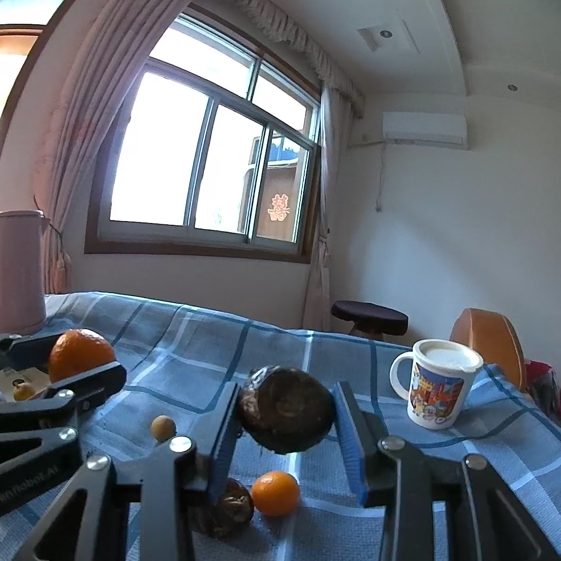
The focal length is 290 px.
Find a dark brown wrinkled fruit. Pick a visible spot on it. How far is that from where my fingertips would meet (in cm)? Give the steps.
Where the fingertips would meet: pixel (286, 395), depth ≈ 12.9 cm
Dark brown wrinkled fruit: pixel (287, 409), depth ≈ 10.3 cm
Forward = object depth - fingertip depth = 10.3 - 12.9 = -2.6 cm
Right of the fingertips ≈ 0.0 cm
Down from the fingertips ≈ -0.2 cm
Straight-line distance = sqrt(forward^2 + right^2 + down^2) = sqrt((-2.6)^2 + 0.0^2 + (-0.2)^2) = 2.6 cm
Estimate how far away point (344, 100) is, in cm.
206.3
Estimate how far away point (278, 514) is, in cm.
16.7
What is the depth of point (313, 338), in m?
0.447
